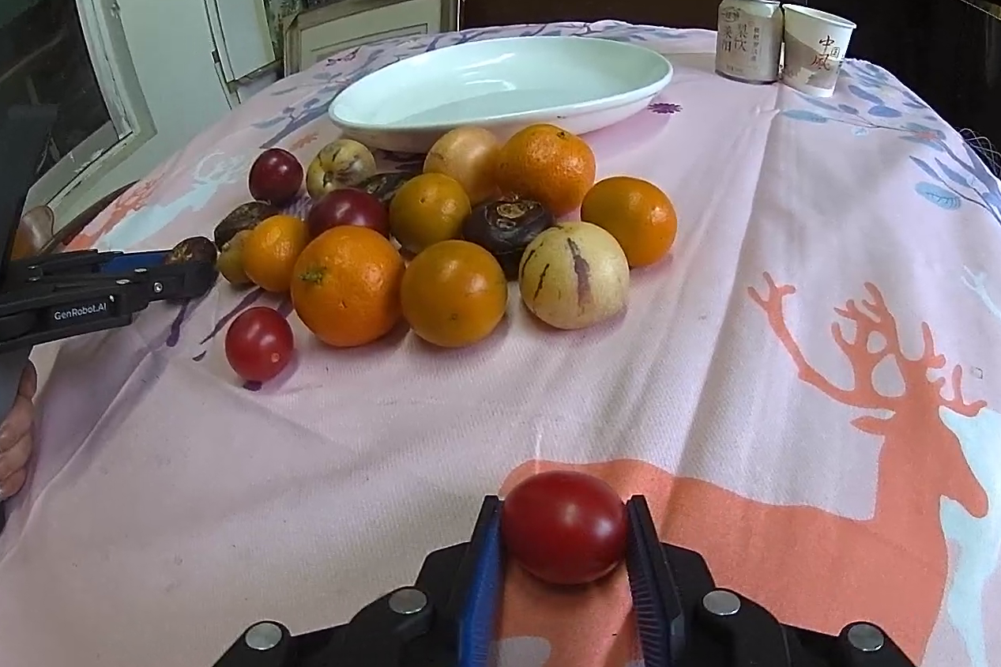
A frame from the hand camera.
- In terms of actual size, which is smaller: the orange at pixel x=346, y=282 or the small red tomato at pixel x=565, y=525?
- the small red tomato
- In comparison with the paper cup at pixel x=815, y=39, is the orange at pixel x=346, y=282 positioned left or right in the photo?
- left
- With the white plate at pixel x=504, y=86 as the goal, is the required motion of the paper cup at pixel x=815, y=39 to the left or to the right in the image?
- left
